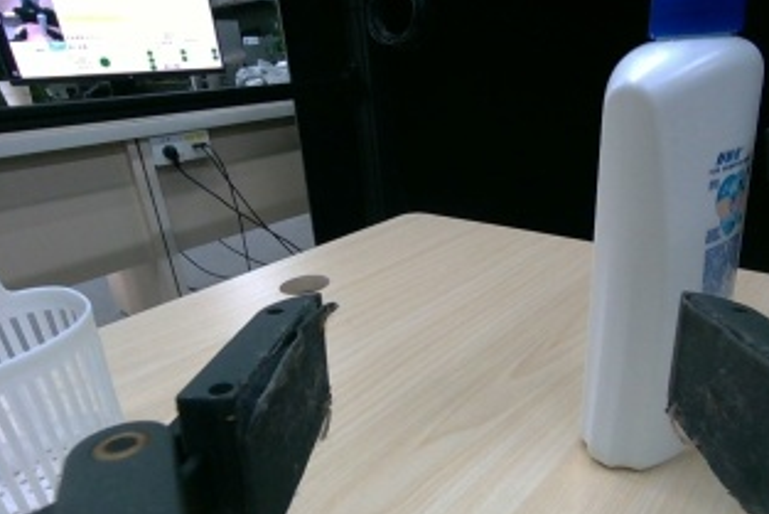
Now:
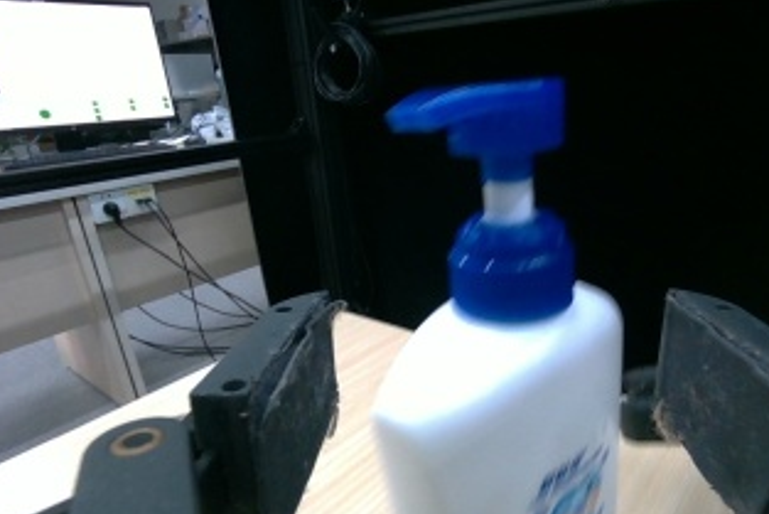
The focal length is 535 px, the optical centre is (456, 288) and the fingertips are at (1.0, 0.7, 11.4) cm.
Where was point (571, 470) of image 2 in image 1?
[733, 159]
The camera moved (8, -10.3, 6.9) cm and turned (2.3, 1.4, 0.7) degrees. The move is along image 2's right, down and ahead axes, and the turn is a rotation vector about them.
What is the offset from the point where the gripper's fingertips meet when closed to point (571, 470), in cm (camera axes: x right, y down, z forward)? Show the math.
Same point in image 1: (733, 159)
Lens distortion: small
With the camera's turn undone = (733, 159) rotated by (-2.3, -1.4, -0.7) degrees = (713, 180)
Disparity in y = 180 - 470 = -290 px
Pixels from centre = 180 - 288 = -108 px
Depth = (focal length × move down - pixels from centre × move ahead) / disparity = (535 × (-10.3) - (-108) × 6.9) / (-290) = (-5510.5 - (-745.2)) / (-290) = -4765.3 / (-290) = 16.4 cm
Right of the camera = (x - centre x) × depth / focal length = (571 - 456) × 16.4 / 535 = 3.5 cm
Down from the camera = (y - centre y) × depth / focal length = (470 - 288) × 16.4 / 535 = 5.6 cm
Offset = (right, down, depth) - fingertips = (3.5, 5.6, 16.4) - (1.0, 0.7, 11.4) = (2.5, 4.9, 5.0) cm
Between the fingers? no
